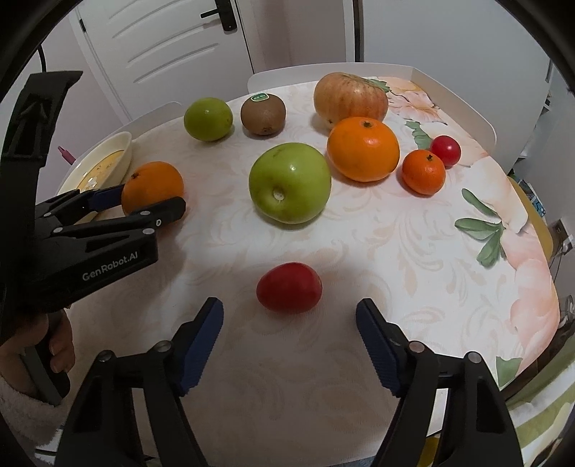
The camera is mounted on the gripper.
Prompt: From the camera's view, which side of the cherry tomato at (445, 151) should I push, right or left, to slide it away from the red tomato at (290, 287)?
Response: left

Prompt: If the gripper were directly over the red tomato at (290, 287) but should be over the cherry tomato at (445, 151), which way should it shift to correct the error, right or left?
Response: right

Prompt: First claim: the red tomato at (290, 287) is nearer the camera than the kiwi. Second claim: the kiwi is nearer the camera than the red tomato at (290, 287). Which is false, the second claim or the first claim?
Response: the second claim

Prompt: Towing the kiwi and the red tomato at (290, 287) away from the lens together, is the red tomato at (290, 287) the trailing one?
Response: yes

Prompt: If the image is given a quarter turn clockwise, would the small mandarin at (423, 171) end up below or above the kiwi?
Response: below

